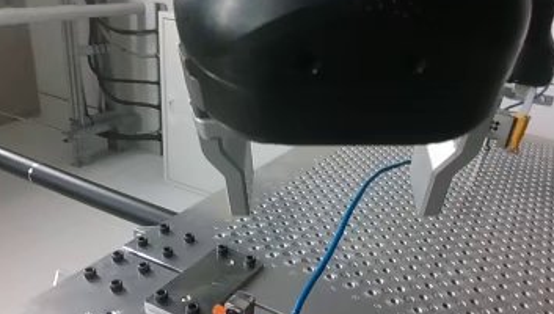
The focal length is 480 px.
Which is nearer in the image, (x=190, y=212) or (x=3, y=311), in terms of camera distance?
(x=190, y=212)

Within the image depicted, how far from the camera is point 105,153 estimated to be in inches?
92.14

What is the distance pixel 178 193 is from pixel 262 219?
1.540m

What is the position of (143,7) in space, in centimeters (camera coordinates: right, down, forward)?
(-58.9, -66.2, 219.2)

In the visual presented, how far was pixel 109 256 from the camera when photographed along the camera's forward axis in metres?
0.427

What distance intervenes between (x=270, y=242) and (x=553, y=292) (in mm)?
268

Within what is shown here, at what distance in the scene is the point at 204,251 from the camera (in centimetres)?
44.5

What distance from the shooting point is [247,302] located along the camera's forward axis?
12.9 centimetres

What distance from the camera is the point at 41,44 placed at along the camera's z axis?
261.7 cm

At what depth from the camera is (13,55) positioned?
2617 mm

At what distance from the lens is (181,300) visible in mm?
372

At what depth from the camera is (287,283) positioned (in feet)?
1.344

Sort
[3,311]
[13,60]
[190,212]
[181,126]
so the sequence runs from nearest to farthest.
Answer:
[190,212] < [3,311] < [181,126] < [13,60]

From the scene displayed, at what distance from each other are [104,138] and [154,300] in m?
2.117

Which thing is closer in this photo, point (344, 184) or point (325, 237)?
point (325, 237)

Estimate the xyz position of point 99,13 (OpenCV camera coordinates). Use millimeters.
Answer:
(-739, -598, 2074)

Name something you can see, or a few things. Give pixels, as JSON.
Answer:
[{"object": "blue cable", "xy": [330, 255]}]

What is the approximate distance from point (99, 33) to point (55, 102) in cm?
72.3
